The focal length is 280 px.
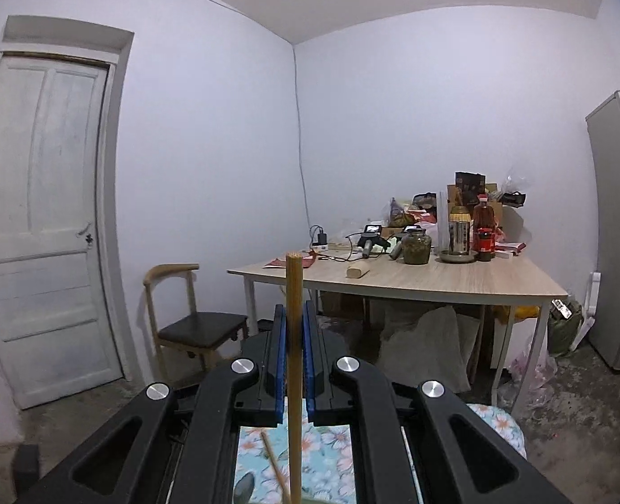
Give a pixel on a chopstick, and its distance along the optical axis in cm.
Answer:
[293, 352], 11.1 cm

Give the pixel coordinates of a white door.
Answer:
(48,227)

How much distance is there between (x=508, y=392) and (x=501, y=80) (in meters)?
2.085

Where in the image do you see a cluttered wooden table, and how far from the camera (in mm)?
[430, 278], 824 mm

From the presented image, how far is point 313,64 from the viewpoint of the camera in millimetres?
2256

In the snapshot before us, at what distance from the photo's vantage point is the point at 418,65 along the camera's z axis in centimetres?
174.9

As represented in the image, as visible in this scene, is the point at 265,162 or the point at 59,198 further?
the point at 265,162

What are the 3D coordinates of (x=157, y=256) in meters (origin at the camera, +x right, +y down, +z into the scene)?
(-0.801, 0.025, 1.297)

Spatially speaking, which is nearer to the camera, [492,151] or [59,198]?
[59,198]

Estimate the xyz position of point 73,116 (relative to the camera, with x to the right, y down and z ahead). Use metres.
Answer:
(-1.319, -0.759, 0.979)

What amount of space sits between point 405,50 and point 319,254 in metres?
1.912

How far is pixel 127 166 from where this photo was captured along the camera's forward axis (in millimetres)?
1127

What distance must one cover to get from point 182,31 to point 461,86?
6.780 feet

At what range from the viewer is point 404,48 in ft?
5.835

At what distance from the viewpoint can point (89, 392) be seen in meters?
1.074

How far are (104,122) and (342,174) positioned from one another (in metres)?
1.827

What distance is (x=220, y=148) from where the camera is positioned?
165.5cm

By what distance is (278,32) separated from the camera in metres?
2.126

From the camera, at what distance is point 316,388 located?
7.3cm

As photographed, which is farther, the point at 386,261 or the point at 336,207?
the point at 336,207
